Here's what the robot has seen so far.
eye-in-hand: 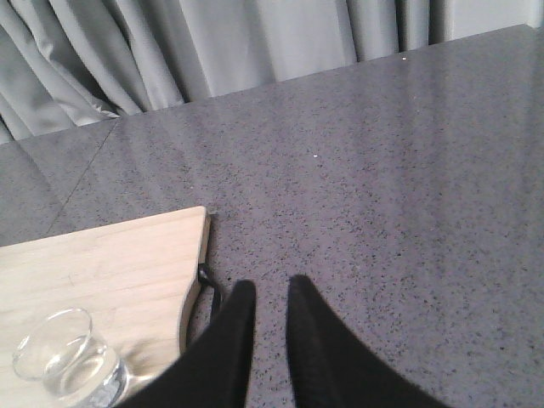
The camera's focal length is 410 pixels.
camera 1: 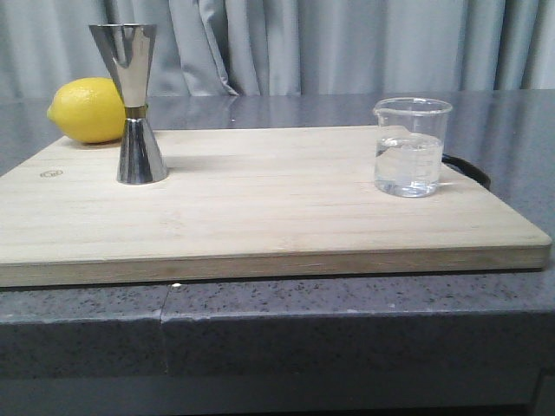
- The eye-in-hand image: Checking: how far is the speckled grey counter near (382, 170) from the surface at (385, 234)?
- ~9.5 cm
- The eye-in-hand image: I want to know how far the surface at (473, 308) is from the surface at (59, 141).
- ~67.5 cm
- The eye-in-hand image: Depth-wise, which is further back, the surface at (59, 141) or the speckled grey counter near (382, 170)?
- the surface at (59, 141)
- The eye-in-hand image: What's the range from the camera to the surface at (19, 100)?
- ~70.5 cm
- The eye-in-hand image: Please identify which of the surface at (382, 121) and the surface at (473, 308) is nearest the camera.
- the surface at (473, 308)
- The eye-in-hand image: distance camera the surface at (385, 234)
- ~36.8 cm
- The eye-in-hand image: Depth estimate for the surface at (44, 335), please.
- ~27.8 cm
